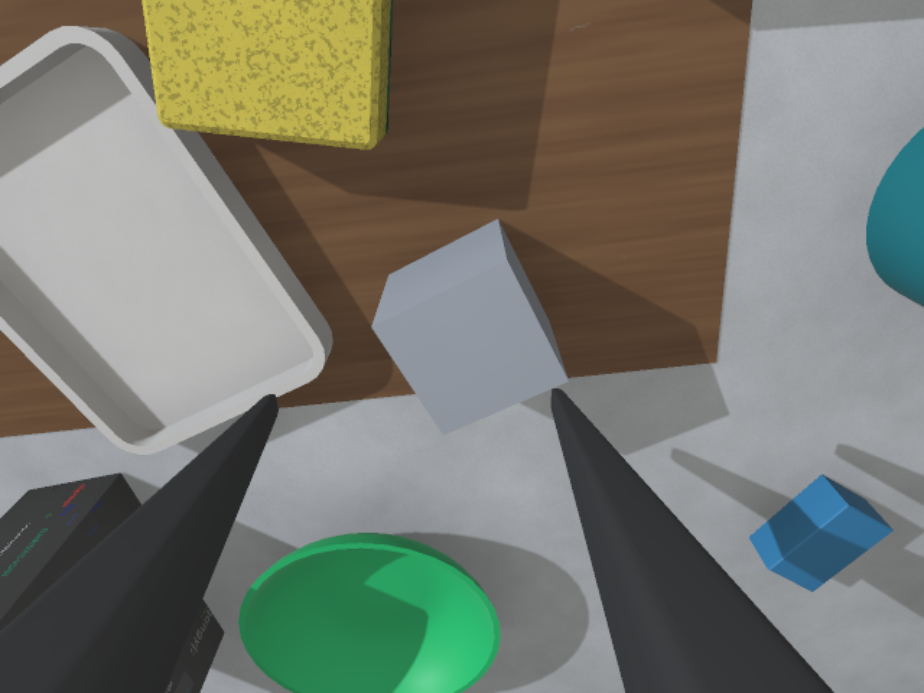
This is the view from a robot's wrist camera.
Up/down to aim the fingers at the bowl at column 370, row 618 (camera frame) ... down
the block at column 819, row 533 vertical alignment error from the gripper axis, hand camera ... down 11 centimeters
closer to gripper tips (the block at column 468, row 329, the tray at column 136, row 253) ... the block
